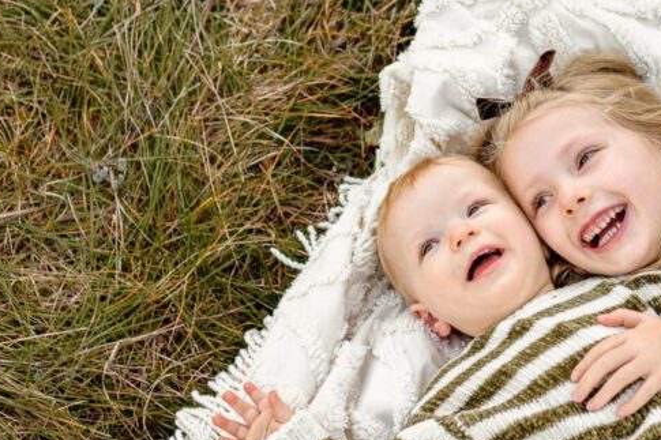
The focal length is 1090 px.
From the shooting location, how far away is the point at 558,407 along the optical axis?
7.91ft

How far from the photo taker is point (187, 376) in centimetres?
304

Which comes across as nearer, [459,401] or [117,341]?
[459,401]

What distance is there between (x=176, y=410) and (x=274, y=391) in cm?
39

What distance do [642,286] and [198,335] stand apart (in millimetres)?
1222

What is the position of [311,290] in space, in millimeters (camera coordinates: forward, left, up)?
(2881, 47, -184)

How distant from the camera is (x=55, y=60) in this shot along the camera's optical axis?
324cm

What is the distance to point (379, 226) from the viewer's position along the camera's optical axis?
2784 millimetres

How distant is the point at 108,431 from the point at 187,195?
2.19 feet

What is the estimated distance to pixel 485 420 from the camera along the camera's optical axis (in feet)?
8.08

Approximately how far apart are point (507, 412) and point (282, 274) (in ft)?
2.90

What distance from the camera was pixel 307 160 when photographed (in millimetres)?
3186

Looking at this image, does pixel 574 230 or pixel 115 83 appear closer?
pixel 574 230

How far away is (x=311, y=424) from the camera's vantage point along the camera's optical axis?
2.65 m

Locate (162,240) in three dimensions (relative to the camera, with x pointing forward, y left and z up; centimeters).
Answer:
(310, 46, -5)

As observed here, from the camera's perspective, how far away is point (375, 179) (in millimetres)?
2981

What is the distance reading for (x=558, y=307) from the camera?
8.29 ft

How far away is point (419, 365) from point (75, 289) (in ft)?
3.24

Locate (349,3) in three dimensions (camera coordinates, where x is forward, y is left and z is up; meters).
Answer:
(3.25, -0.06, 0.65)

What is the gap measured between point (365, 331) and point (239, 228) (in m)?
0.48

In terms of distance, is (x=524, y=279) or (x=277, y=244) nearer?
(x=524, y=279)
